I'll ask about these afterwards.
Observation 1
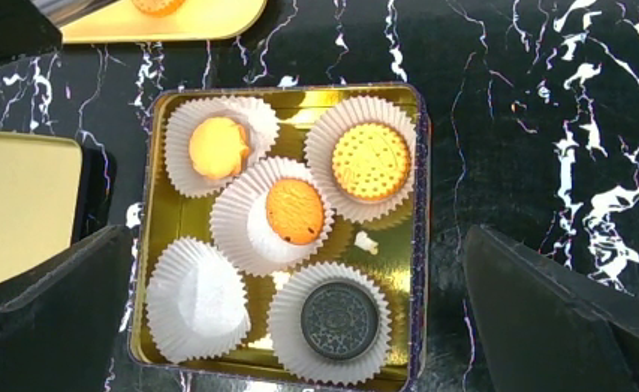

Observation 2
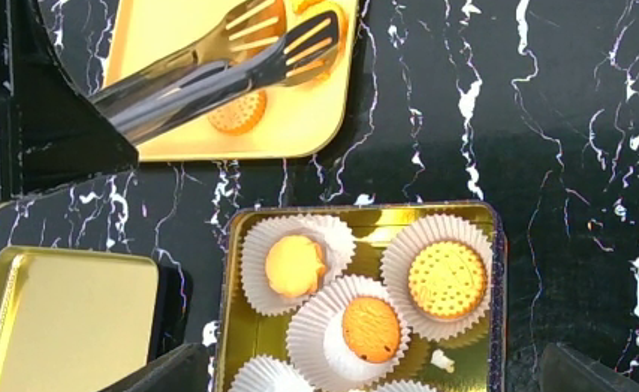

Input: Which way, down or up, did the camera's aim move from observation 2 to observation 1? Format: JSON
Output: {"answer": "down"}
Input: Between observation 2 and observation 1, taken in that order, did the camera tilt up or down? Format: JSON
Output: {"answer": "down"}
